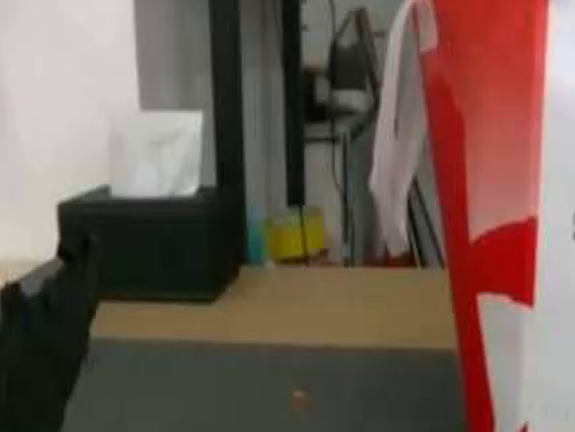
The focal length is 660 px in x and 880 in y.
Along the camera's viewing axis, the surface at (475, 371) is 33.8 cm out.
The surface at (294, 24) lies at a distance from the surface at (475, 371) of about 129.0 cm.
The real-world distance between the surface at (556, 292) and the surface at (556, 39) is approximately 8.5 cm.
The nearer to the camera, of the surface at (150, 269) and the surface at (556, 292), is the surface at (556, 292).
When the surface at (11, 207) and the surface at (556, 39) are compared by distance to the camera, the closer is the surface at (556, 39).
